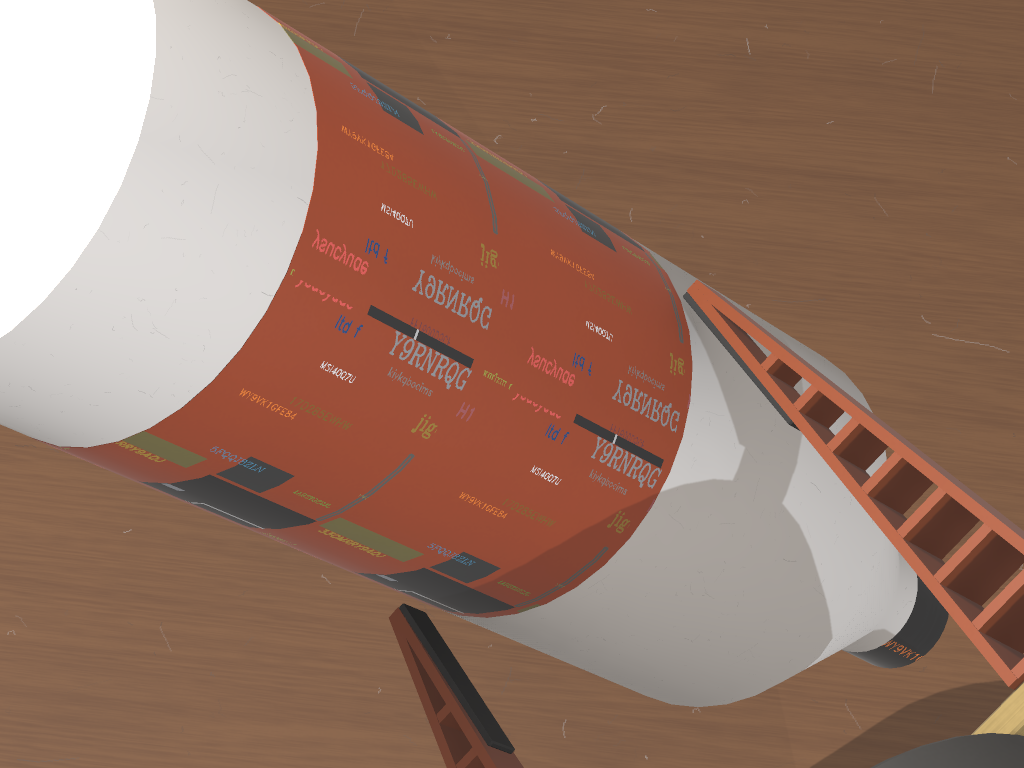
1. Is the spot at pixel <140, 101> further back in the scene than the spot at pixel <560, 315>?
no
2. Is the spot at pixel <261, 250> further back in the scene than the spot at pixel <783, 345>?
no
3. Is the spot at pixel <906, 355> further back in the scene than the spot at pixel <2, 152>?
yes
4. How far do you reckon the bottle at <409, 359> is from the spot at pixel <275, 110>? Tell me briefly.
Approximately 2.2 in.
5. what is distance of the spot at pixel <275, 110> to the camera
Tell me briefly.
Somewhere near 19.2 in.
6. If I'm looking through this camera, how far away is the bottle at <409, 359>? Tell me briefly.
Around 20.3 in.
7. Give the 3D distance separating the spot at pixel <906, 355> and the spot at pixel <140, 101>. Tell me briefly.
approx 18.6 in
